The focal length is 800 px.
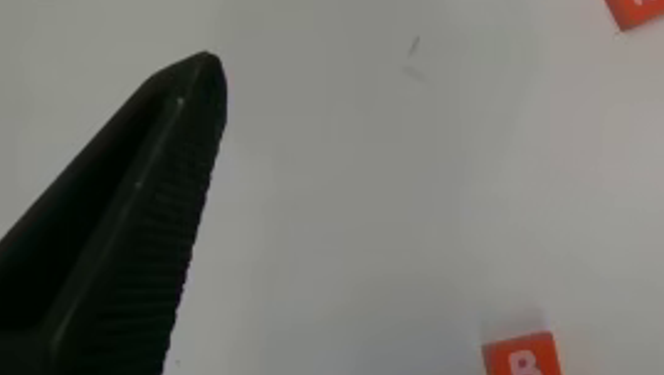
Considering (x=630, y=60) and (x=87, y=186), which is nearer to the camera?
(x=87, y=186)

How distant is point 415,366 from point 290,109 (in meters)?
0.129

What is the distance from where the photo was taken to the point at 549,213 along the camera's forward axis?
1.216 feet

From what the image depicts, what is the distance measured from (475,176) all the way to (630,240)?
0.082 m

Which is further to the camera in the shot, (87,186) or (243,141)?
(243,141)

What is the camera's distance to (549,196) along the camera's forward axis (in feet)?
1.221

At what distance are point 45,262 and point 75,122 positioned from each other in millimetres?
292

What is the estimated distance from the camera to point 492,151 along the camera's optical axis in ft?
1.230

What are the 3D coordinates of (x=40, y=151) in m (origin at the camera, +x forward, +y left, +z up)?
(0.368, 0.124, 0.017)

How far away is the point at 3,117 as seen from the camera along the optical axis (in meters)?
0.370

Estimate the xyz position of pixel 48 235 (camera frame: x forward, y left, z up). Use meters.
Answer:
(0.094, 0.031, -0.005)

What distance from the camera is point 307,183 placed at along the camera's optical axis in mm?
369

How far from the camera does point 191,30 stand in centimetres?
37.9

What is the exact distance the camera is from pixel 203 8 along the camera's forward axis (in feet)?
1.250

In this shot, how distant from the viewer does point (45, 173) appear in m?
0.367

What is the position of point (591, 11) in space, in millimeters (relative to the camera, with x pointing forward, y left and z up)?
(389, -132, 90)

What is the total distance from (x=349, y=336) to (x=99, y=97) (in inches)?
6.05

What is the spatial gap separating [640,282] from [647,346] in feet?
0.097

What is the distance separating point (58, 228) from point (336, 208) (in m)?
0.275

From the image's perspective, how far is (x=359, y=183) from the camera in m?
0.370
